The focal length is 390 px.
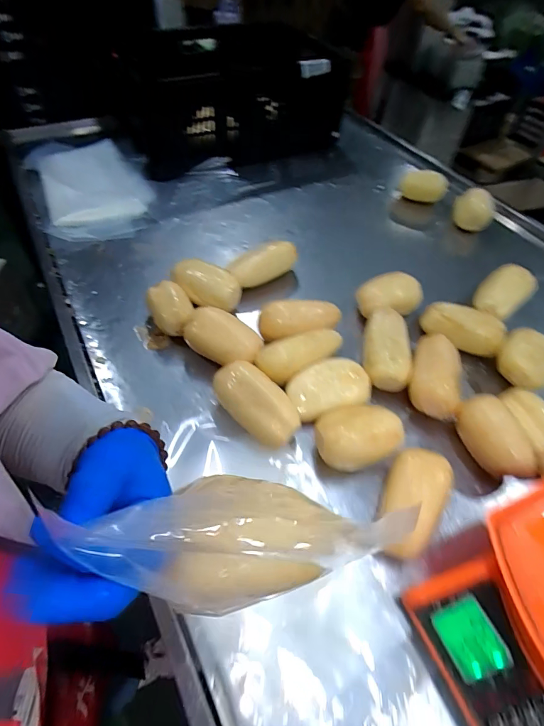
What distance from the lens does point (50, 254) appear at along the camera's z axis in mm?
816

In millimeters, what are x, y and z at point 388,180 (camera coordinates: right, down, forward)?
(324, -508, 1099)

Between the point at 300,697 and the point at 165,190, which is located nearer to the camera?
the point at 300,697

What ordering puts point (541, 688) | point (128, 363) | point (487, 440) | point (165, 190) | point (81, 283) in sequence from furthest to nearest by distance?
point (165, 190), point (81, 283), point (128, 363), point (487, 440), point (541, 688)

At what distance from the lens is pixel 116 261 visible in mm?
856

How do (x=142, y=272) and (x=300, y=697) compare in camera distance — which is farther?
(x=142, y=272)

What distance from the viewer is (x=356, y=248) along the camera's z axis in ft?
3.109

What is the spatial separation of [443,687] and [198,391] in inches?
19.10

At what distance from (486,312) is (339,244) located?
386 millimetres

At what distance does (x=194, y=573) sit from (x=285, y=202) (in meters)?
0.959

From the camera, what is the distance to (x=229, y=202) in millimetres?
1016

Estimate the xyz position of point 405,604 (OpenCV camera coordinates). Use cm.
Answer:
(15.1, 27.3, 44.4)

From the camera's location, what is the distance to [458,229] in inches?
39.82

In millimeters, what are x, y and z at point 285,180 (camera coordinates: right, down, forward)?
(38, -494, 1068)

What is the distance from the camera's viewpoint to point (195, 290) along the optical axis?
747 mm

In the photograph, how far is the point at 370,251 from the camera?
3.070 feet

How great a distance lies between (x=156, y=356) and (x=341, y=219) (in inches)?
23.59

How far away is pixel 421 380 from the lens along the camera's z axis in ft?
2.001

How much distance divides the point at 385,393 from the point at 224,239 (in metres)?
0.522

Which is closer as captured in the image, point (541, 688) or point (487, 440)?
point (541, 688)

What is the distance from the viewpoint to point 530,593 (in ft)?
1.266

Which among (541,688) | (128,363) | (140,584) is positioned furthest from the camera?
(128,363)

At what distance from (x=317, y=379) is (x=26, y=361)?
406 mm
